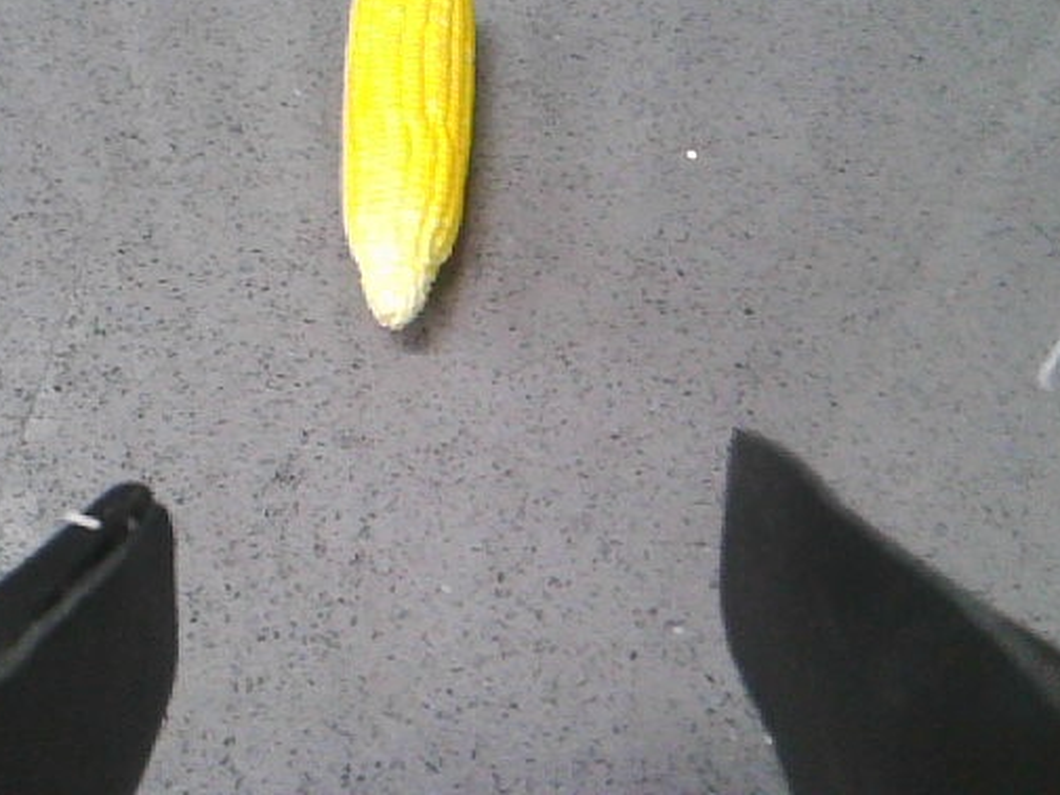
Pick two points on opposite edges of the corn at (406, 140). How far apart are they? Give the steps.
True size ≈ 4.5 cm
Endpoints: (344, 138), (470, 143)
Size in the image = √((470 - 344)² + (143 - 138)²) = 126 px
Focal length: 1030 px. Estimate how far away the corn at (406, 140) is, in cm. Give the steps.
Distance = focal length · true size / size in the image = 1030 · 4.5 / 126 = 36.8 cm
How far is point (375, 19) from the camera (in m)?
0.401
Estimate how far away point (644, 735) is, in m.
0.269
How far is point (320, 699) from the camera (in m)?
0.275
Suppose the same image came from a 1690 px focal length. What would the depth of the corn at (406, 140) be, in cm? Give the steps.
Distance = focal length · true size / size in the image = 1690 · 4.5 / 126 = 60.4 cm
